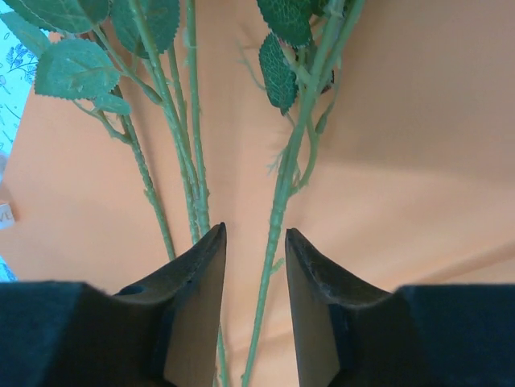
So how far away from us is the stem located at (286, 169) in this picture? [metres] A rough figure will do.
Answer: 0.16
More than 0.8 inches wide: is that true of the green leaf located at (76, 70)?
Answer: Yes.
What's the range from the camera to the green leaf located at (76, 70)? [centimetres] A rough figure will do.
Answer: 15
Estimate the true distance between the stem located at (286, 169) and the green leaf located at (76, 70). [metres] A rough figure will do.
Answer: 0.11
